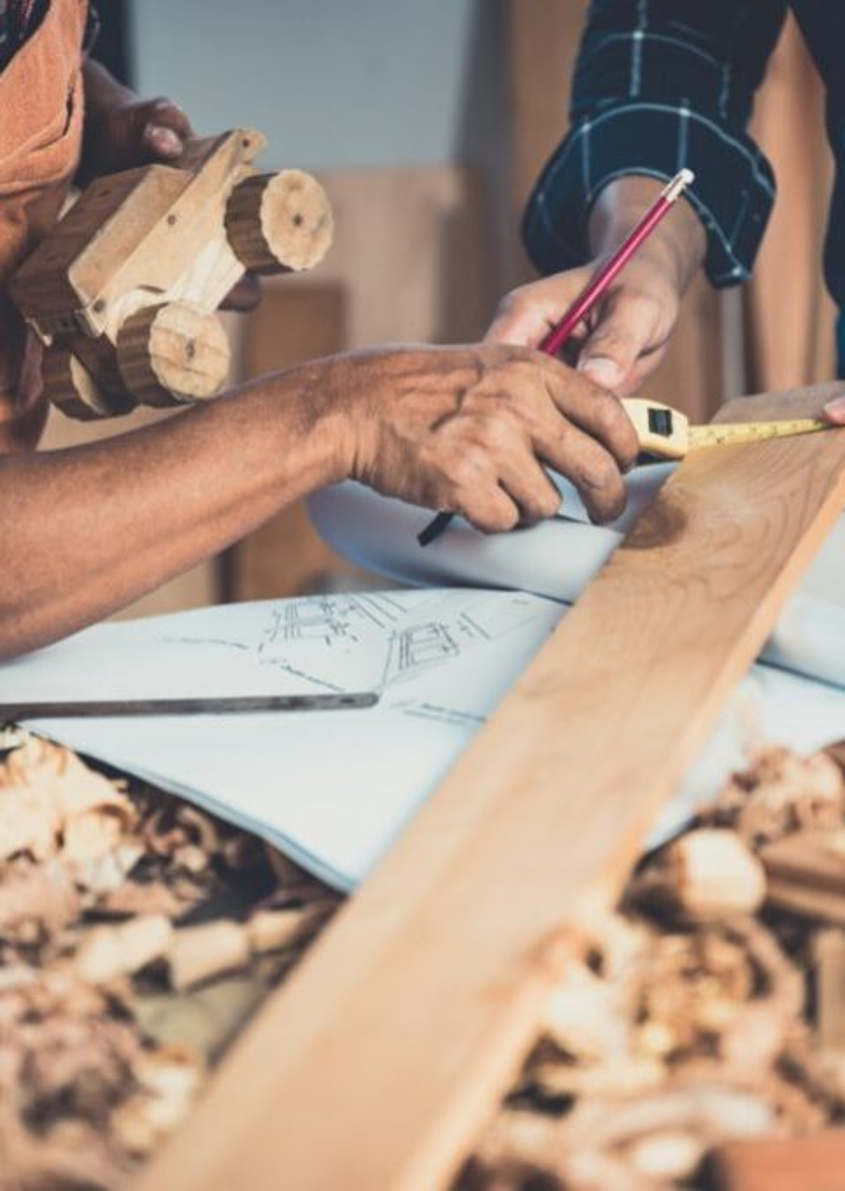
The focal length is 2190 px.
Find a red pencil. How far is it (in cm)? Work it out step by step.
Location: (593, 296)
Opposite edges: (421, 545), (684, 170)
Span in pixels = √((684 − 421)² + (545 − 170)²) = 458 px
True span ≈ 18.2 cm
Depth = focal length × true span ÷ span in pixels = 2190 × 18.2 ÷ 458 = 87.0 cm
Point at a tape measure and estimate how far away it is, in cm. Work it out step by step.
Location: (688, 436)
Opposite edges: (635, 428), (833, 428)
Span in pixels = 833 − 635 = 198 px
True span ≈ 7.6 cm
Depth = focal length × true span ÷ span in pixels = 2190 × 7.6 ÷ 198 = 84.1 cm
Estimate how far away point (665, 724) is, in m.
0.640
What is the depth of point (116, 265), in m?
0.787
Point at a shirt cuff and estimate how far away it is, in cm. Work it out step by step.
Location: (660, 158)
Opposite edges: (535, 188), (773, 183)
Span in pixels = √((773 − 535)² + (188 − 183)²) = 238 px
True span ≈ 11.0 cm
Depth = focal length × true span ÷ span in pixels = 2190 × 11.0 ÷ 238 = 101.2 cm
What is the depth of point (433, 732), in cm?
70.0
